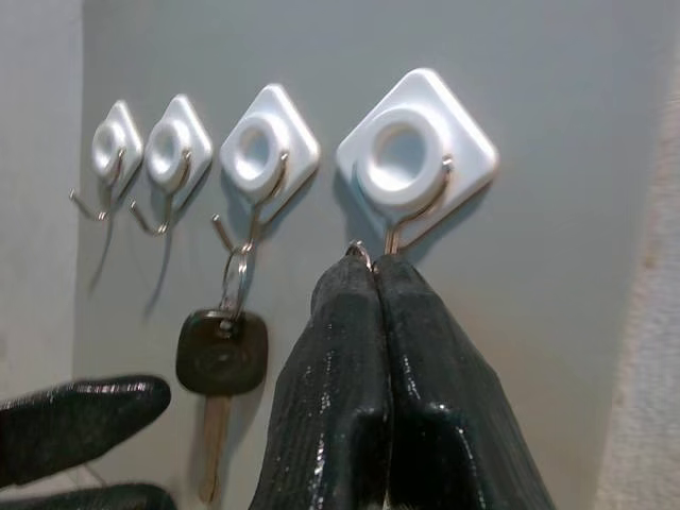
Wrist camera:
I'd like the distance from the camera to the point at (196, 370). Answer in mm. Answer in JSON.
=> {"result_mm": 167}
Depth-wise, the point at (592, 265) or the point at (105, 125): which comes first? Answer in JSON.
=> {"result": "point at (592, 265)"}
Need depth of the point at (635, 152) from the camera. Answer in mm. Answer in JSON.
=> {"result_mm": 99}
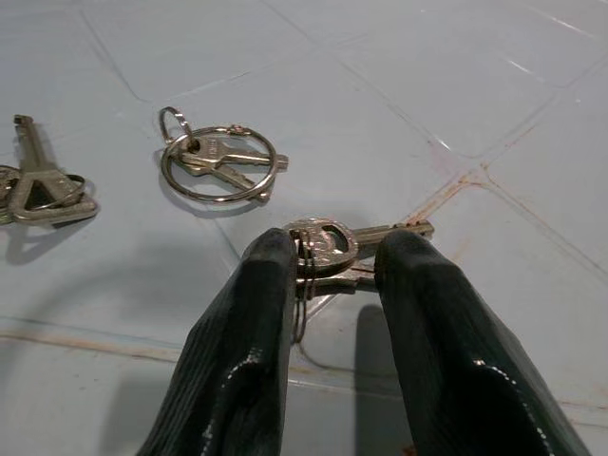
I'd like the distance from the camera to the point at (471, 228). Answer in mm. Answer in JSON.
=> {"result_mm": 141}
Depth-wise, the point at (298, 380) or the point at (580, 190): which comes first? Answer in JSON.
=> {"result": "point at (298, 380)"}
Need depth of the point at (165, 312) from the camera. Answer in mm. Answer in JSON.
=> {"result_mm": 108}
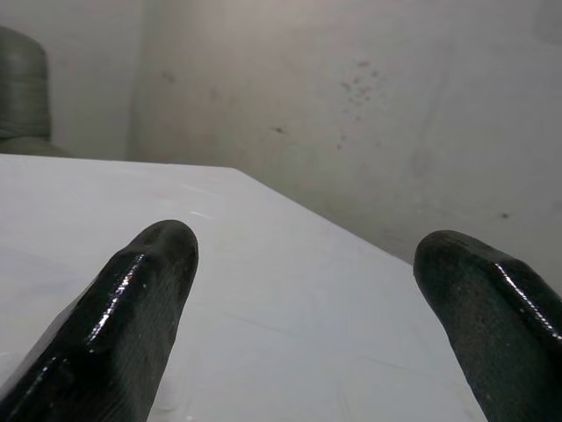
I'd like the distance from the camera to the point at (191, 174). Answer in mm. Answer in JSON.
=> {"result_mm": 775}
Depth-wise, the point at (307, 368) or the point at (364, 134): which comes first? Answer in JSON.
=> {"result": "point at (307, 368)"}
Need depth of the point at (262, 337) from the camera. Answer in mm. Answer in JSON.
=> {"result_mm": 313}
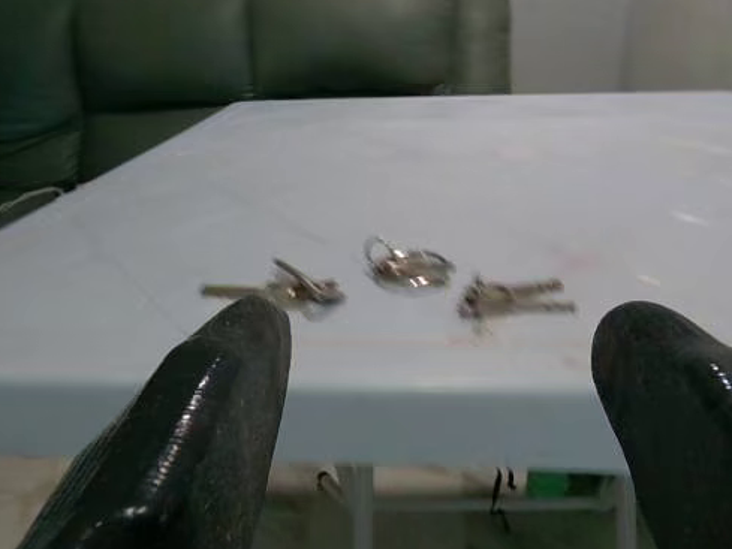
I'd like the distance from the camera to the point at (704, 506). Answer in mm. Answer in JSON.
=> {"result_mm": 68}
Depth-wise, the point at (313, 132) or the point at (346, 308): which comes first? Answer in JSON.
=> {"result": "point at (346, 308)"}
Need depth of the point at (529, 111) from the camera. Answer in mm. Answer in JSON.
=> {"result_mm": 811}
